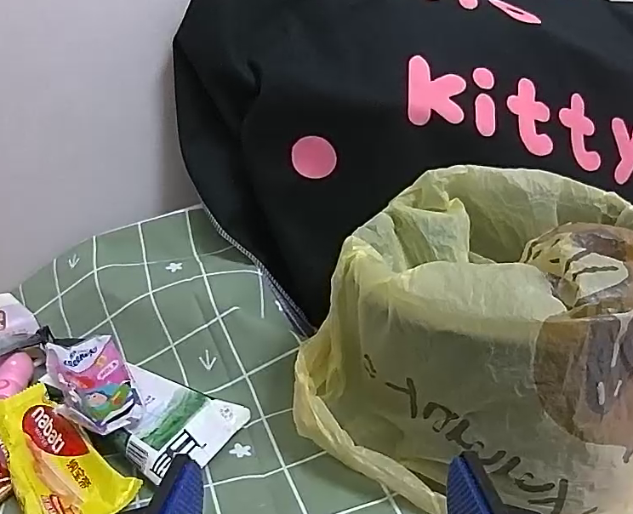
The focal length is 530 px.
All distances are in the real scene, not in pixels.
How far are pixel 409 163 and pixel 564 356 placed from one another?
0.25 metres

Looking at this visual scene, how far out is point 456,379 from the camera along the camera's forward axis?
231 mm

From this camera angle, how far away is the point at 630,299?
0.21m

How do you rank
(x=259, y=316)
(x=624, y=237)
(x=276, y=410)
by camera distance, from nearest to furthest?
(x=624, y=237), (x=276, y=410), (x=259, y=316)

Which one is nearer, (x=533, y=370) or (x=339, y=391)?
(x=533, y=370)

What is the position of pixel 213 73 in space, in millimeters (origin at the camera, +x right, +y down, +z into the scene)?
(-86, -157, 422)

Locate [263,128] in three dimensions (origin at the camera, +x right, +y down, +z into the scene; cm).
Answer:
(-4.3, -10.5, 42.0)

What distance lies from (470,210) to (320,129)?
0.455ft

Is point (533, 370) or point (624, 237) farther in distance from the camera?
point (624, 237)

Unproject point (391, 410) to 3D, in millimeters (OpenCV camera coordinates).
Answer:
(42, 85, 281)

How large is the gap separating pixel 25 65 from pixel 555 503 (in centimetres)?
53.2

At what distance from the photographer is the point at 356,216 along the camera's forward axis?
1.406ft

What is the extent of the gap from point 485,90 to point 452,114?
4.5cm

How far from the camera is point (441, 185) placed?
355 millimetres

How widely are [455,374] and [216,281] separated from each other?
0.781 feet

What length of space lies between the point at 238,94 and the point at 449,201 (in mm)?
194

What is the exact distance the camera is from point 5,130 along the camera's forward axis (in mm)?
428

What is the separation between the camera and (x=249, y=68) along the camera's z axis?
415mm

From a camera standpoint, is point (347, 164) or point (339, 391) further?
point (347, 164)

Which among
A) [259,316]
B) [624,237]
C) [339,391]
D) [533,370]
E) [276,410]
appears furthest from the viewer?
[259,316]

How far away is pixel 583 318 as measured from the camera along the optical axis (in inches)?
7.88

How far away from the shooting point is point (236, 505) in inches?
10.77

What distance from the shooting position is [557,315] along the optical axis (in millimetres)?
209
